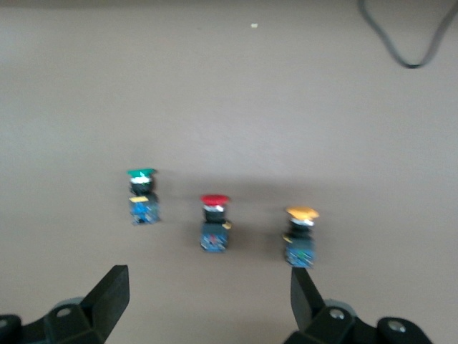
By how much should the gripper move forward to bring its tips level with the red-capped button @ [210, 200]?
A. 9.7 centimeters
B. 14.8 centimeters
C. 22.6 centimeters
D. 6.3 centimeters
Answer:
C
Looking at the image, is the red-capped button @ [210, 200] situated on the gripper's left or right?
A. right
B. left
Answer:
B
